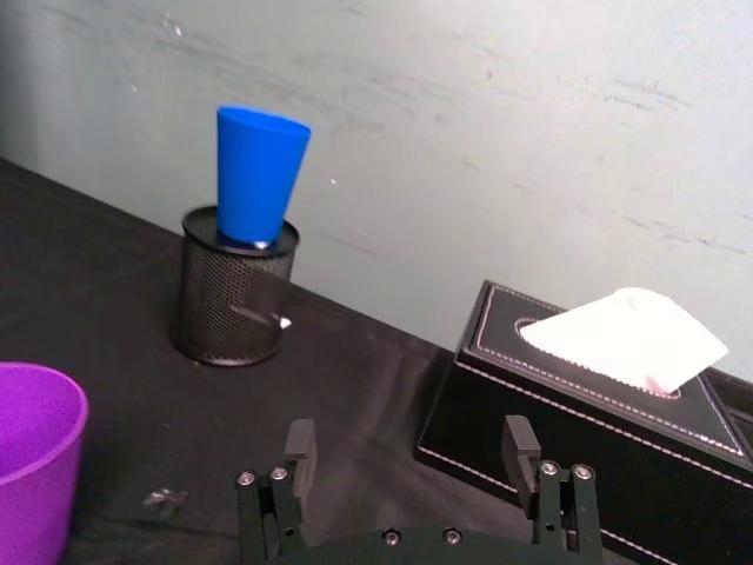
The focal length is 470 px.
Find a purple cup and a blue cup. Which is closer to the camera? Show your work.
Purple cup: at (42, 405), depth ≈ 20.2 cm
Blue cup: at (260, 146), depth ≈ 28.4 cm
Comparison: 20.2 < 28.4
Answer: purple cup
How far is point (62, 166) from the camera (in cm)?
93.7
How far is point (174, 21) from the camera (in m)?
0.74
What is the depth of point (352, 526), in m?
0.26
